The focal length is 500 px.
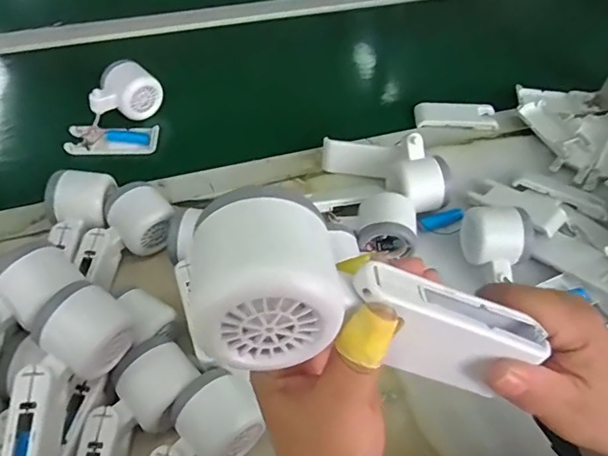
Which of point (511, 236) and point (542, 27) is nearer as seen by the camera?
point (511, 236)

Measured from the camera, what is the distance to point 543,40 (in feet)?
2.504

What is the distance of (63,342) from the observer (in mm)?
362

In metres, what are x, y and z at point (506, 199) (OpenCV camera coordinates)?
(0.223, -0.032, 0.551)

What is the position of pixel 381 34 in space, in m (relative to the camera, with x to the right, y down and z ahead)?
(0.172, -0.427, 1.109)

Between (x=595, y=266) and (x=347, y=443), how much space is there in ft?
1.259

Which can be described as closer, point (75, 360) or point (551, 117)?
point (75, 360)

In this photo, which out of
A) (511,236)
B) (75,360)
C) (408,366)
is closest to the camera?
(408,366)

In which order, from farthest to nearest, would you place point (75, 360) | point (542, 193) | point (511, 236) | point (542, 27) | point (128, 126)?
1. point (542, 27)
2. point (128, 126)
3. point (542, 193)
4. point (511, 236)
5. point (75, 360)

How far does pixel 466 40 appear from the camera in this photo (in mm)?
931

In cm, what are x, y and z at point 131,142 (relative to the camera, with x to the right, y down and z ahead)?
(-20.4, -10.1, 59.4)

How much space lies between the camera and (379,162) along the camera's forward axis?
0.552 meters

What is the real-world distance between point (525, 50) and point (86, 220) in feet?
2.347

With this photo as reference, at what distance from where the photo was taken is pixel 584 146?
59.0cm

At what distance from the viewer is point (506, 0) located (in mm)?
794

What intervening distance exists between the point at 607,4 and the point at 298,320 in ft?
2.884

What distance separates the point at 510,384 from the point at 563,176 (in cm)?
43.7

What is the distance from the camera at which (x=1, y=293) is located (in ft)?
1.263

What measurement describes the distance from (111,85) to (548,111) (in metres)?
0.550

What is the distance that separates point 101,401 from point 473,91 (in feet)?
2.901

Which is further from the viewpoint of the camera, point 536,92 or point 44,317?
point 536,92

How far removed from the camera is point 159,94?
24.31 inches

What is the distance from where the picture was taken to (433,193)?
0.523 m
